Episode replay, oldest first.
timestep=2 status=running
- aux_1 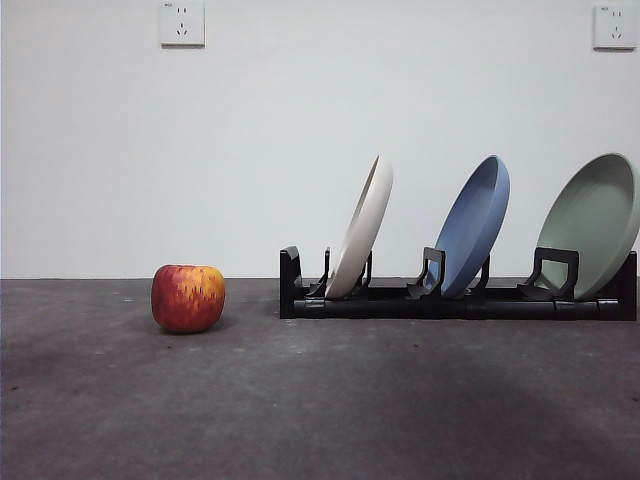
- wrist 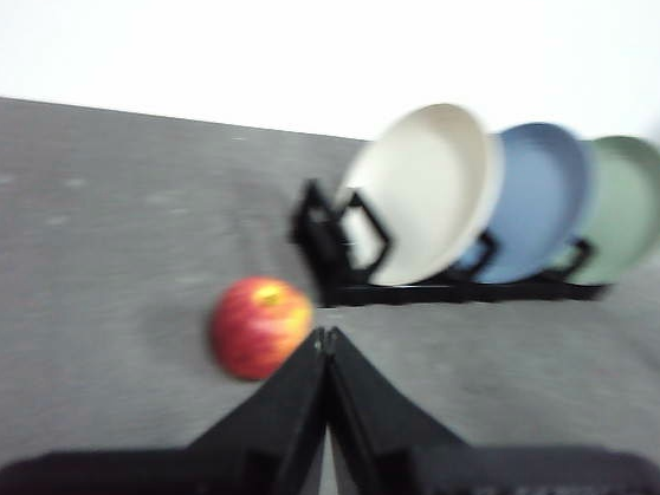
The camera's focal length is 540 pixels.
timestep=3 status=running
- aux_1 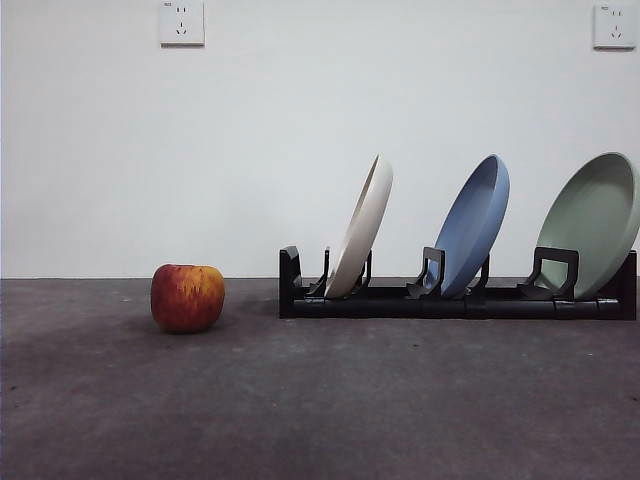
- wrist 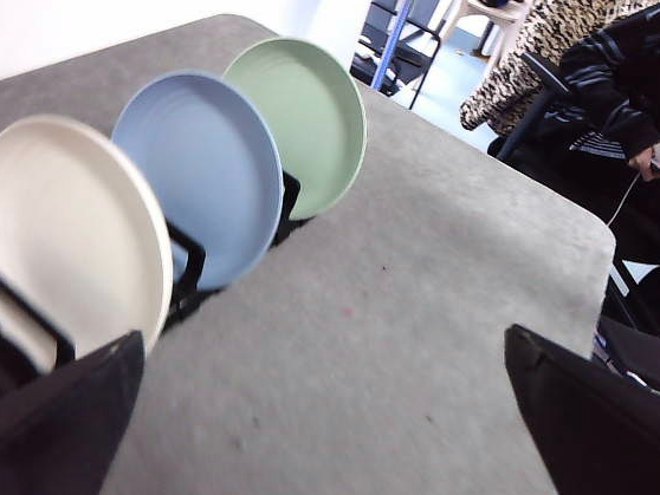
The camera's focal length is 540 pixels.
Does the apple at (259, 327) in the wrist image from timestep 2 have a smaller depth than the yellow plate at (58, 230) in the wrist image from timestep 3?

yes

